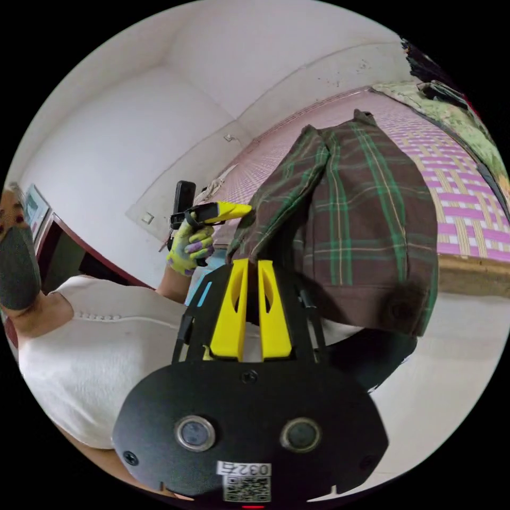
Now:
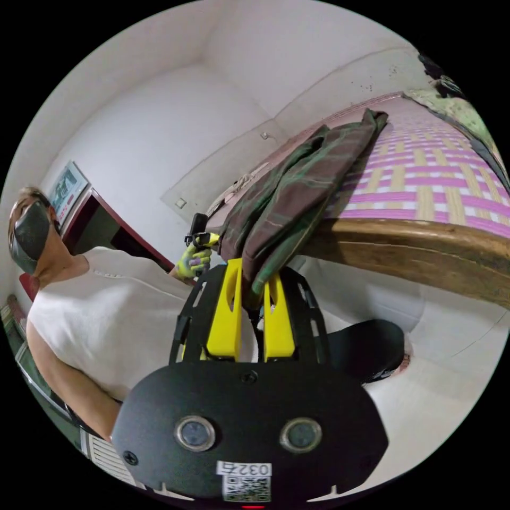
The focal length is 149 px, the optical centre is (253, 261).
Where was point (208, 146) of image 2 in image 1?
[172, 153]
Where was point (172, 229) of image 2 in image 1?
[141, 248]
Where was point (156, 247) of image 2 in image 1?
[127, 269]
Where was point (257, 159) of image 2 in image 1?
[223, 163]
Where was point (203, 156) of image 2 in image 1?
[167, 164]
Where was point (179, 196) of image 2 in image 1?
[145, 211]
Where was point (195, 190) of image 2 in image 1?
[161, 202]
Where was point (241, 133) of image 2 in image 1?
[205, 136]
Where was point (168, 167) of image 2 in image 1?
[130, 179]
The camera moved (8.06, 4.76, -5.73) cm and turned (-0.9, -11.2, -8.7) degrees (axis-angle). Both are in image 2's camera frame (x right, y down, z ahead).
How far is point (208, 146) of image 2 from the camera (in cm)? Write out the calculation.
Same point in image 1: (172, 153)
Lens distortion: too large to triangulate
Depth by eye ≈ 140.8 cm
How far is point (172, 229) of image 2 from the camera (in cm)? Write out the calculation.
Same point in image 1: (141, 248)
Lens distortion: too large to triangulate
Depth by eye ≈ 147.8 cm
